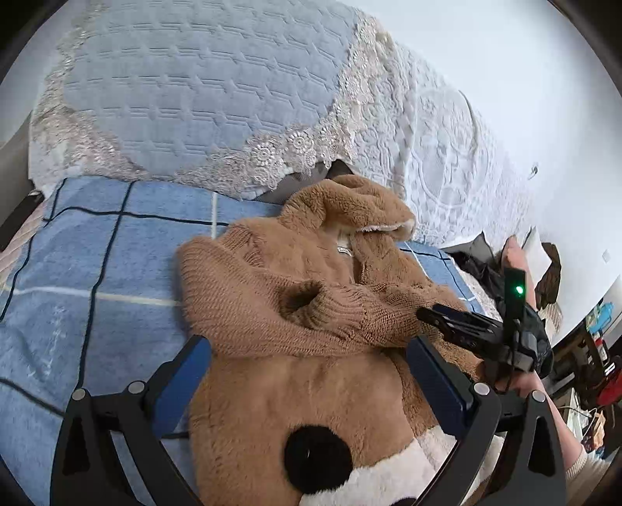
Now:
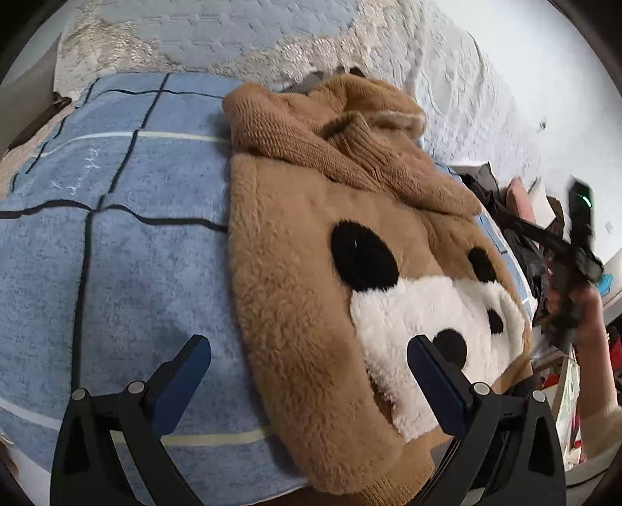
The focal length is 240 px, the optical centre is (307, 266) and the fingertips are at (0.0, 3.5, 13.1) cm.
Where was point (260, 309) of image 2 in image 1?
out of view
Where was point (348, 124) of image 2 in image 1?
[314, 296]
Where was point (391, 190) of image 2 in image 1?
[367, 345]
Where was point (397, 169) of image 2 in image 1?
[374, 329]
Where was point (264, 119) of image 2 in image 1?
[215, 310]
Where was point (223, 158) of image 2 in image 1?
[181, 336]
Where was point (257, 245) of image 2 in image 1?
[211, 477]
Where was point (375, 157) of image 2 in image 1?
[347, 325]
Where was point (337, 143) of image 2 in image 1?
[301, 320]
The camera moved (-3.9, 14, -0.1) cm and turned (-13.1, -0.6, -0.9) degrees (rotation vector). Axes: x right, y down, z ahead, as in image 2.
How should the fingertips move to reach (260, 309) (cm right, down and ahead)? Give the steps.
In image 1: out of view, so can't triangulate
Depth by eye ≈ 13.6 cm
Right of the camera = (x − centre x) × depth / focal length = (260 − 307) × 13.6 / 240 = -2.7 cm
Down from the camera = (y − centre y) × depth / focal length = (309 − 266) × 13.6 / 240 = 2.4 cm
Offset = (right, down, depth) − fingertips = (-2.7, 2.4, 13.6) − (0.0, 3.5, 13.1) = (-2.7, -1.1, 0.5) cm
Would closing now pinch that exact spot? maybe
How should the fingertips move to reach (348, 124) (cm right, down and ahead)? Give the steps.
In image 1: (314, 296)
Lens distortion: too large to triangulate
Depth by eye ≈ 24.2 cm
Right of the camera ≈ 4.9 cm
Down from the camera ≈ -16.6 cm
Offset = (right, down, depth) − fingertips = (4.9, -16.6, 24.2) − (0.0, 3.5, 13.1) = (4.9, -20.1, 11.1) cm
Would closing now pinch that exact spot? no
